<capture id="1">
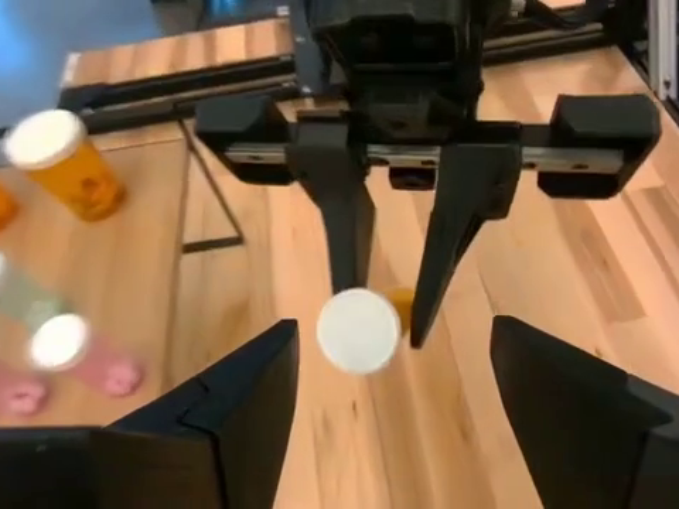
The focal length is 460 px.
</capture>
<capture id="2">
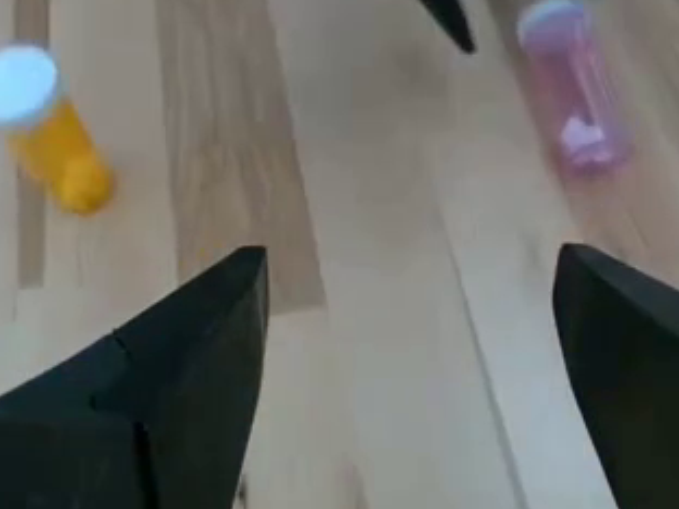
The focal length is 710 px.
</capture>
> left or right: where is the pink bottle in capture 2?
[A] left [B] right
B
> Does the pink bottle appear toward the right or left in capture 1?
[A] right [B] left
B
